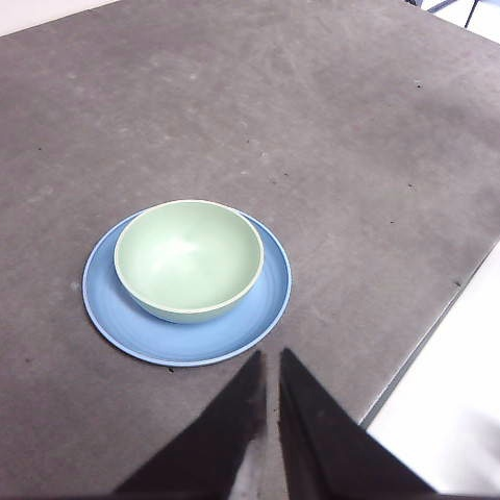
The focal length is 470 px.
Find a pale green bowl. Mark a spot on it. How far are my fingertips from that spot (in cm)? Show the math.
Where the fingertips would meet: at (277, 364), depth ≈ 12.3 cm
Pale green bowl: at (190, 254), depth ≈ 50.4 cm
Forward = object depth − fingertip depth = 50.4 − 12.3 = 38.1 cm
Right of the fingertips ≈ -9.0 cm
Down from the fingertips ≈ -2.5 cm
Total distance = √(forward² + right² + down²) = √(38.1² + (-9.0)² + (-2.5)²) = 39.2 cm
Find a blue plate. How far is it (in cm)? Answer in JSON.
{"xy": [163, 343], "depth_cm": 43.9}
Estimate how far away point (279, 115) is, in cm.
70.4
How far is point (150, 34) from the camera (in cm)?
81.4
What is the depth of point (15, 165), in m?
0.574
